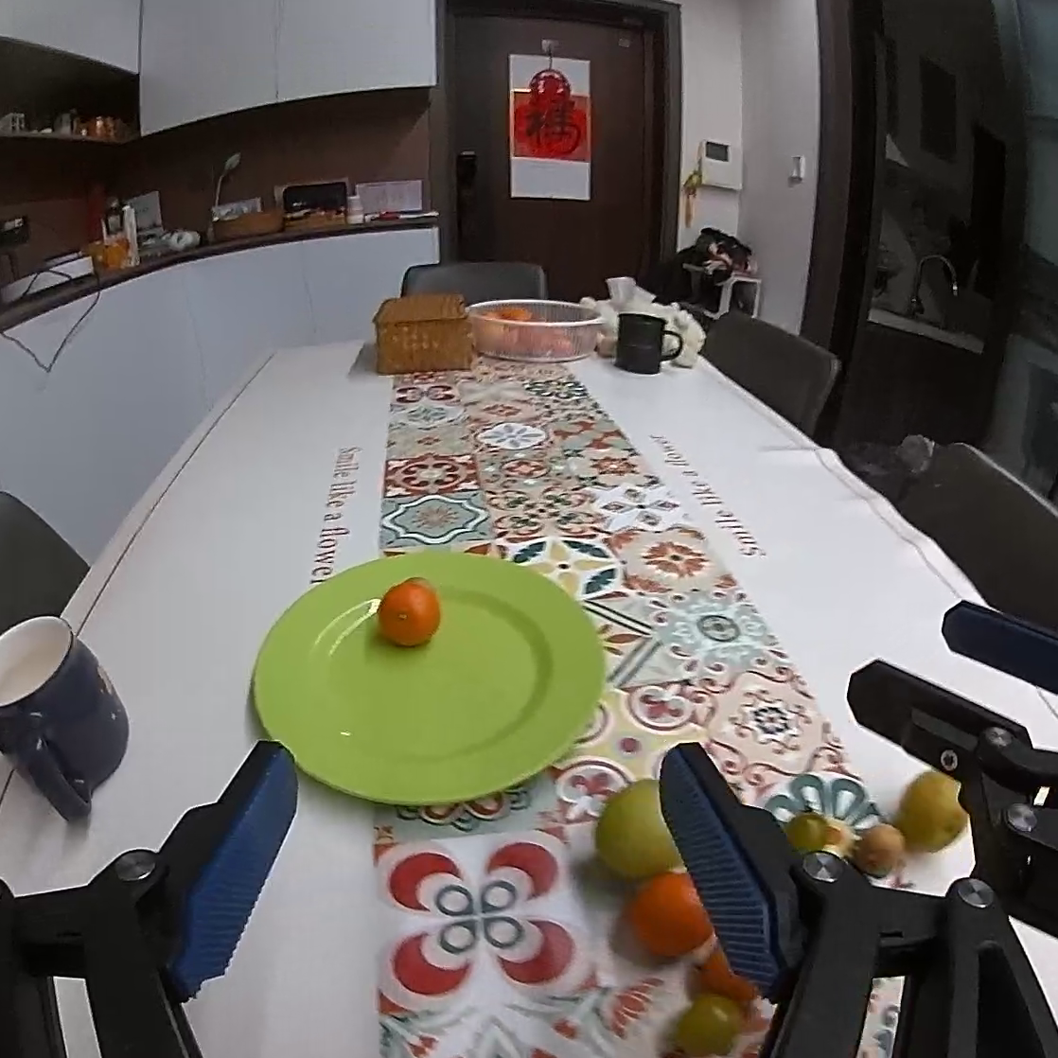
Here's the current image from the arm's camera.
Prompt: When resizing the outline of the green plate at pixel (449,721) to match the black mug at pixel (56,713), would a scale factor above 1 be an error?
Response: Yes

Prompt: Which would less easily pass through a narrow gap, the black mug or the green plate at pixel (449,721)?
Response: The green plate

